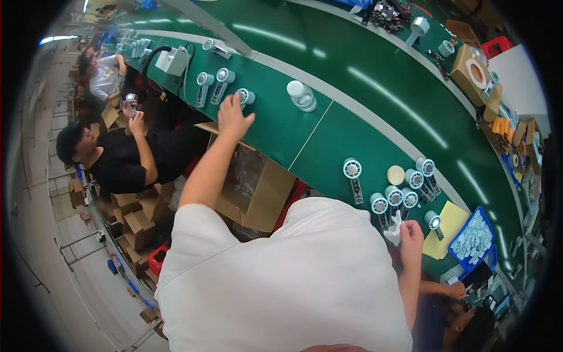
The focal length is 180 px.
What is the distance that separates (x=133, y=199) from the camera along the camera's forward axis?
174.9 centimetres

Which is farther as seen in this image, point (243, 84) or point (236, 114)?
point (243, 84)

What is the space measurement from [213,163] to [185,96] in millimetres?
555

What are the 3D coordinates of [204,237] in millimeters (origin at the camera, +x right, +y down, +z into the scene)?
(-116, 88, 247)

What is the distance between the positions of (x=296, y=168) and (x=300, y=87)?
1.019 ft

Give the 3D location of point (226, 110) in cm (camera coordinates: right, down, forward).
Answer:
(-16.5, -20.7, 49.9)

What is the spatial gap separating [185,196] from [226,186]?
3.396ft

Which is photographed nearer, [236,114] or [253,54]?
[236,114]

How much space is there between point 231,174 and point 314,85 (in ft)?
3.209

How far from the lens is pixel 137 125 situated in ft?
2.481

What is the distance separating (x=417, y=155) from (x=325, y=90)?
39.3cm

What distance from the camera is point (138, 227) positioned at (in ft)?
6.858

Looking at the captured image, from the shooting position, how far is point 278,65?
22.84 inches

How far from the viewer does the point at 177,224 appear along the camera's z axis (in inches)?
11.18

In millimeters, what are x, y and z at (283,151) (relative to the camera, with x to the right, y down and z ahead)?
(9, -100, 642)

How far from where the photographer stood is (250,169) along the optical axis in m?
1.311

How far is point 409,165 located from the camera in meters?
0.508

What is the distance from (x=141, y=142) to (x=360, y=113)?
3.578 ft

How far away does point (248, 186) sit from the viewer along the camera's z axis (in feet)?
4.248

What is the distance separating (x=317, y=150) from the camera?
1.982 ft
